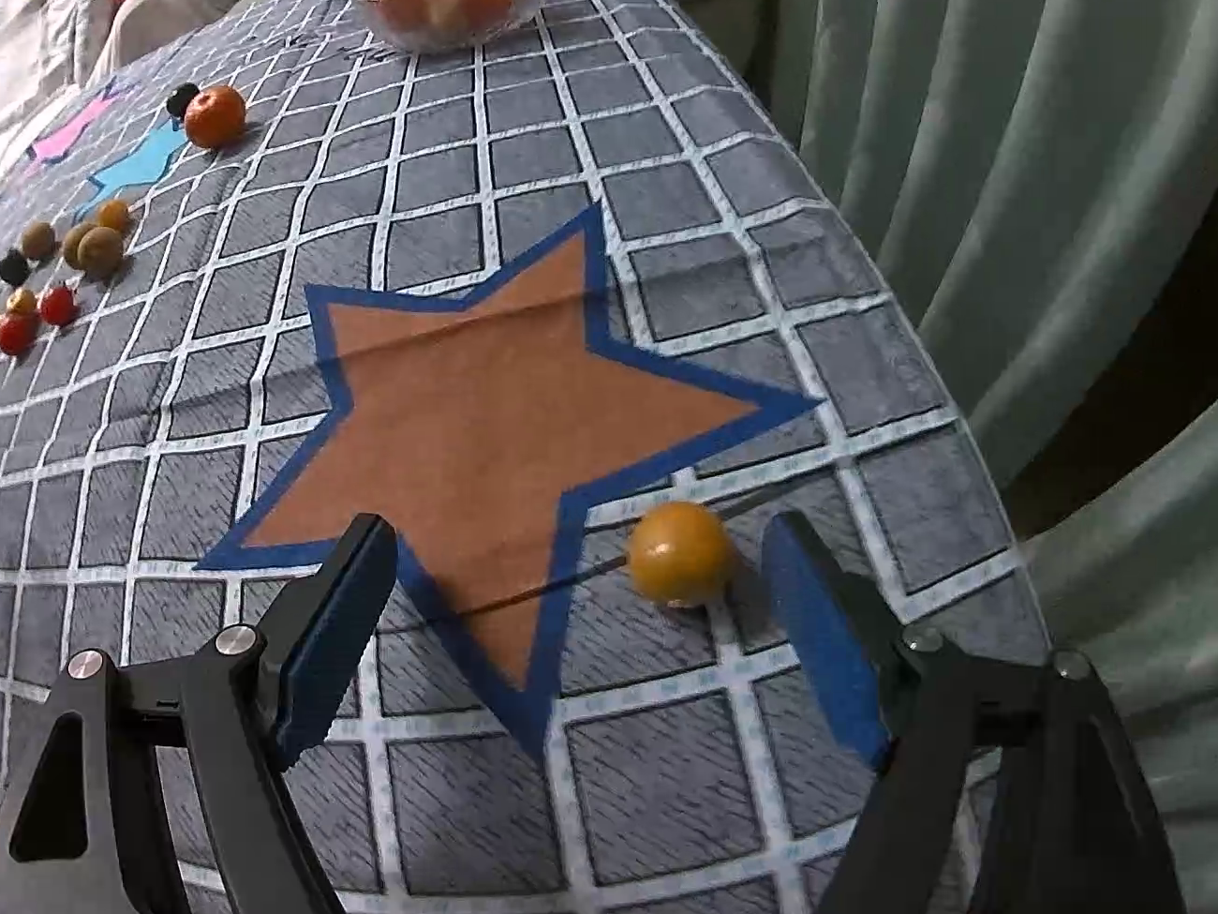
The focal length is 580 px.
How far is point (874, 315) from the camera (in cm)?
14.9
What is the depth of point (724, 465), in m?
0.131
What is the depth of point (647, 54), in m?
0.258
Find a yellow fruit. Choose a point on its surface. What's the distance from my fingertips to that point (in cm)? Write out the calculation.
Where the fingertips would meet: pixel (582, 531), depth ≈ 12.9 cm
Yellow fruit: pixel (678, 553), depth ≈ 10.5 cm
Ahead = object depth - fingertip depth = 10.5 - 12.9 = -2.4 cm
Right of the fingertips ≈ 1.8 cm
Down from the fingertips ≈ -0.2 cm
Distance = sqrt(ahead^2 + right^2 + down^2) = sqrt((-2.4)^2 + 1.8^2 + (-0.2)^2) = 3.0 cm
